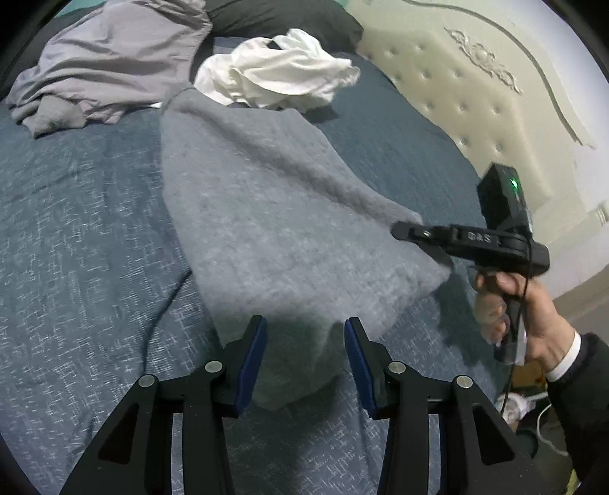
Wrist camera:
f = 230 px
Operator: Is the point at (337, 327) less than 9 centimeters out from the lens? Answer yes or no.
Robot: no
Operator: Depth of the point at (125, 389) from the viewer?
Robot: 11.9 centimeters
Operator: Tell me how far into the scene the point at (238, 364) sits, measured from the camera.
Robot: 8.1 centimeters
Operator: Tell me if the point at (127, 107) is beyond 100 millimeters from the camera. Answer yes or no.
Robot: yes
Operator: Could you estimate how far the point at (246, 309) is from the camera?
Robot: 14.3 centimeters
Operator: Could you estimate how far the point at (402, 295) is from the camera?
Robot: 18.1 centimeters
